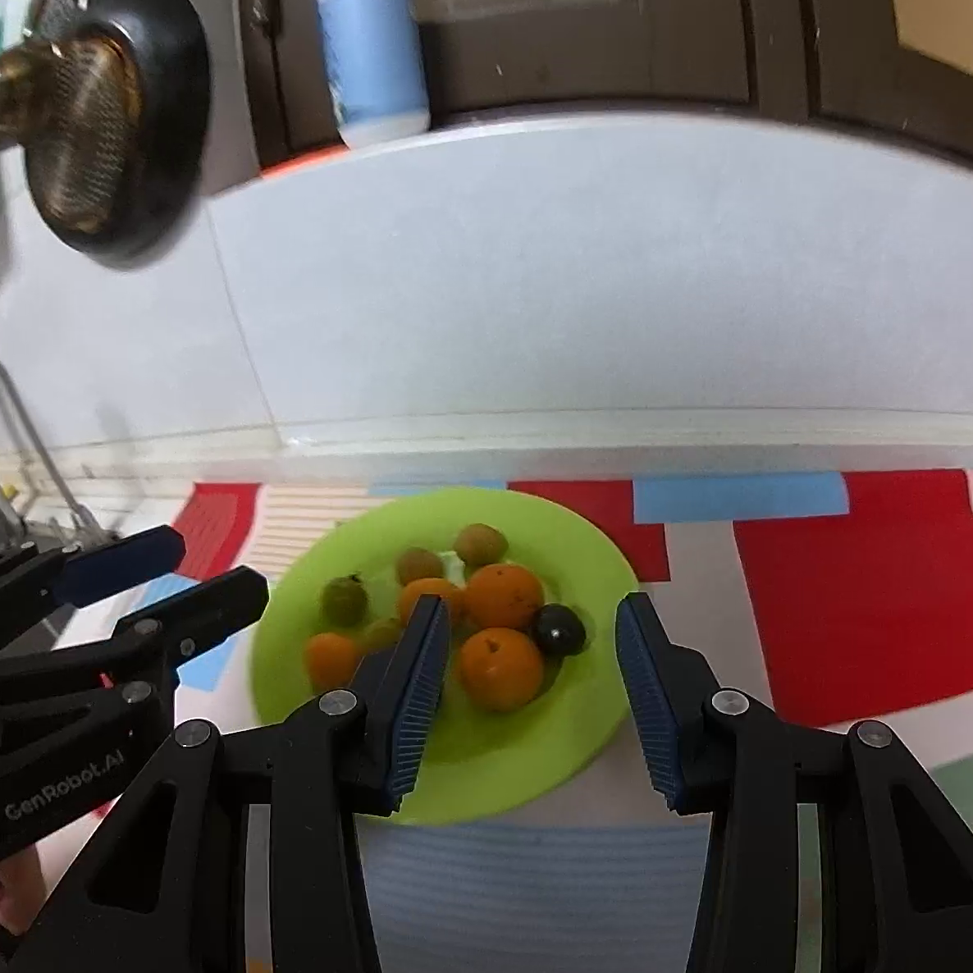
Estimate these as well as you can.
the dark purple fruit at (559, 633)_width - 1.0 in
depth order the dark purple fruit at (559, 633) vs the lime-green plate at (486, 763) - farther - the dark purple fruit
